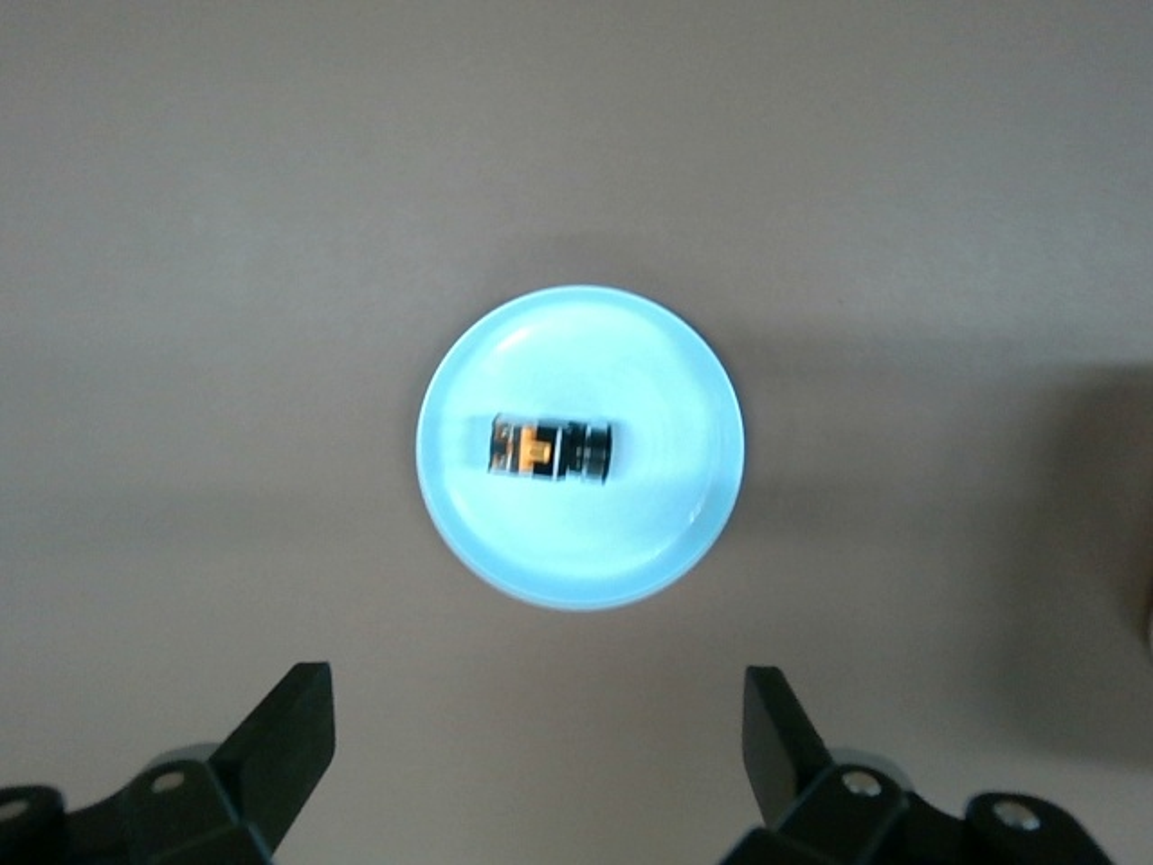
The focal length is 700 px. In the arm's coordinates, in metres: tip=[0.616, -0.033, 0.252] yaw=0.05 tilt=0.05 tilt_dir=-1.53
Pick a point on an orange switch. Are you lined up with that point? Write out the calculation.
Orange switch: pixel (553, 449)
Going straight down, the gripper lands at: (565, 487)
Offset right in the image ≈ -0.005 m
Offset up in the image ≈ 0.026 m
Image right, in the arm's axes = (cos(yaw), sin(yaw)) = (cos(0.05), sin(0.05)) = (0.999, 0.050)
Image up, in the arm's axes = (-sin(yaw), cos(yaw)) = (-0.050, 0.999)
Move = offset right * image right + offset up * image up = -0.005 * (0.999, 0.050) + 0.026 * (-0.050, 0.999) = (-0.006, 0.026) m
Target = tip + move = (0.616, -0.033) + (-0.006, 0.026) = (0.610, -0.007) m
Length of the move = sqrt((-0.006)^2 + 0.026^2) = 0.027 m
Lined up (within 0.02 m)? 0.027 >= 0.02, so no
